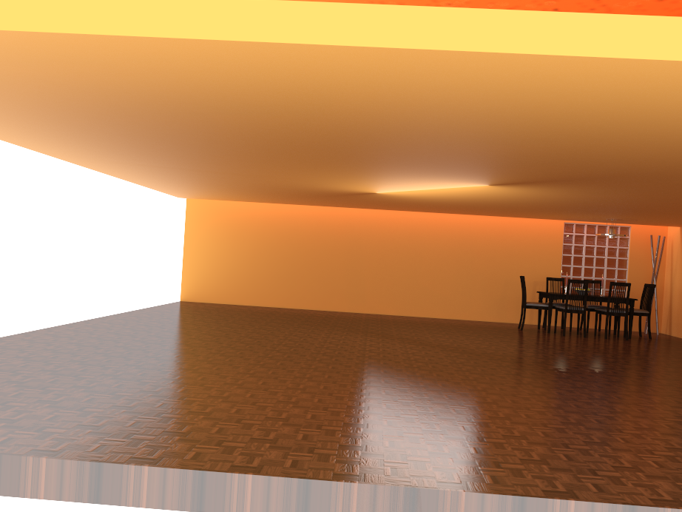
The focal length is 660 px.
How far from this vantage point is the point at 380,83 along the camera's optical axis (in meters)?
3.11

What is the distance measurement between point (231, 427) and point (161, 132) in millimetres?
2433

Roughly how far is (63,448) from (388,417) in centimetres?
172

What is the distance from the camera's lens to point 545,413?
4.07 metres

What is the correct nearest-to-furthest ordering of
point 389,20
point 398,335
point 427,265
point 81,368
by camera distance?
point 389,20 → point 81,368 → point 398,335 → point 427,265

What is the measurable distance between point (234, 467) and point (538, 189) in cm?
494

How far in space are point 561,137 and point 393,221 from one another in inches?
272

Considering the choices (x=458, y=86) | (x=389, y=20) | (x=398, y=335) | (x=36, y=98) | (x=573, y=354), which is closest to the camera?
(x=389, y=20)

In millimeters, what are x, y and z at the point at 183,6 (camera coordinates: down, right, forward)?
(-994, -626, 2624)

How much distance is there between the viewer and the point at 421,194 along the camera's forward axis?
313 inches

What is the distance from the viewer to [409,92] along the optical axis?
10.6 ft

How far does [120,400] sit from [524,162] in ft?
11.1

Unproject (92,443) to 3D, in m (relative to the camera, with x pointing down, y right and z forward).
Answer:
(0.82, -1.09, 2.87)

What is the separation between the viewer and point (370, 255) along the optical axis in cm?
1097

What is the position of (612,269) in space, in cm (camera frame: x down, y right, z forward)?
(23, 446, 1077)

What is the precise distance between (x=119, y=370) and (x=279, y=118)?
211 cm

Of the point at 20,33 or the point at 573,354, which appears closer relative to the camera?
the point at 20,33

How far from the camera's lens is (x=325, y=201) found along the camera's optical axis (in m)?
9.70

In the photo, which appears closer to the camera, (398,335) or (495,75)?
(495,75)

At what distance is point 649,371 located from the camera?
6217 millimetres

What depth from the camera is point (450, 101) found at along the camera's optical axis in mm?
3362

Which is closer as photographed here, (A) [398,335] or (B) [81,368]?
(B) [81,368]

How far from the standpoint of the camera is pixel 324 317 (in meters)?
9.82
